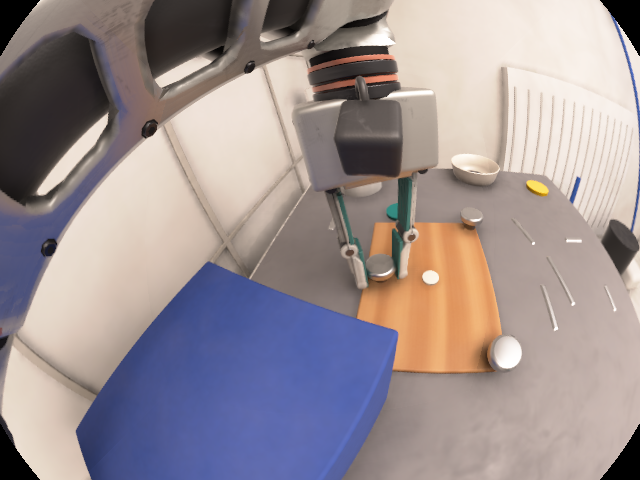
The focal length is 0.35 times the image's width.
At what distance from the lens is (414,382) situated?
158mm

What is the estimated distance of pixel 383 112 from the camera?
67 millimetres

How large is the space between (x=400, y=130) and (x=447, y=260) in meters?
0.23

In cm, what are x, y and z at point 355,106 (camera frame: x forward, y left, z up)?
(7.1, -1.3, 4.9)

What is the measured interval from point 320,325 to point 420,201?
13.46 inches

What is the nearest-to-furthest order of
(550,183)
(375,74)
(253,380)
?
(253,380) < (375,74) < (550,183)

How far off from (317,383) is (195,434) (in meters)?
0.06

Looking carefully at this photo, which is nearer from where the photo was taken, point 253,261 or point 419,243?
point 419,243

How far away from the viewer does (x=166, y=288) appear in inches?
9.12

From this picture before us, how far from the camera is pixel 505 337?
13.3 centimetres

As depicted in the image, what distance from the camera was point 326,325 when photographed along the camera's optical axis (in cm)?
8.6

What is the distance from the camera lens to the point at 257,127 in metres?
0.40

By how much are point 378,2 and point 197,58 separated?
31.5 centimetres

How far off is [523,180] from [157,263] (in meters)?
0.68

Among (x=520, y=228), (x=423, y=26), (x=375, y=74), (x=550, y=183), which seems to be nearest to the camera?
(x=375, y=74)

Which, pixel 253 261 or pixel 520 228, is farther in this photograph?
pixel 253 261

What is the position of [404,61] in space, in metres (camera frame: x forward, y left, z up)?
(0.817, -0.430, 0.908)

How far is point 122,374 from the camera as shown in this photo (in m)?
0.08

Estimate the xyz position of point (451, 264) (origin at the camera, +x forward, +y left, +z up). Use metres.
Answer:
(0.239, -0.161, -0.030)

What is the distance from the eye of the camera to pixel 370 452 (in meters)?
0.12

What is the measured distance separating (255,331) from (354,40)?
169 millimetres

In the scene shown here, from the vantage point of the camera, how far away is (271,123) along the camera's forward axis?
0.44 metres

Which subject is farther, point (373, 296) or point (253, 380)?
point (373, 296)
